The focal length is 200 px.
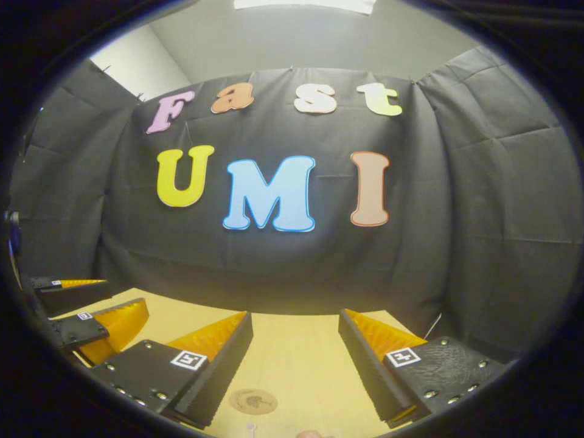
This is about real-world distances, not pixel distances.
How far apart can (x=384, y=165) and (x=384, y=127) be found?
0.467 ft

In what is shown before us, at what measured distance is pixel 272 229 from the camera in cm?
45.0

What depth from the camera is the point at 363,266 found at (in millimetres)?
446

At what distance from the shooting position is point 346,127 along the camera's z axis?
17.96 inches

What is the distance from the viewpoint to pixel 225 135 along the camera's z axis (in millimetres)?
451

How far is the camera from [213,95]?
0.45 meters

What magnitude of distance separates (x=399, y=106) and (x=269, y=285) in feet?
2.35

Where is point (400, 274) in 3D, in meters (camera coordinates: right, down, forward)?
(0.290, 0.167, 0.444)

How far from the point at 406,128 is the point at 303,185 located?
0.38 m

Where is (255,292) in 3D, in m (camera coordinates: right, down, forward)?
(-0.092, 0.205, 0.447)

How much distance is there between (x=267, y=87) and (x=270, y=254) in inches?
21.48

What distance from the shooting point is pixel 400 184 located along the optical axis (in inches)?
17.43

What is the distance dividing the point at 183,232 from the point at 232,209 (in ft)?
0.51

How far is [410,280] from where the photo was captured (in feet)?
1.46

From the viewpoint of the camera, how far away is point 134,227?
1.464 ft

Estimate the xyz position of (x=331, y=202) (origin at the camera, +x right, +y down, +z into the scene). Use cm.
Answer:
(9.2, -4.5, 44.9)

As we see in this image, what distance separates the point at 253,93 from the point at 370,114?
0.35 metres

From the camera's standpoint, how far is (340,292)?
445mm
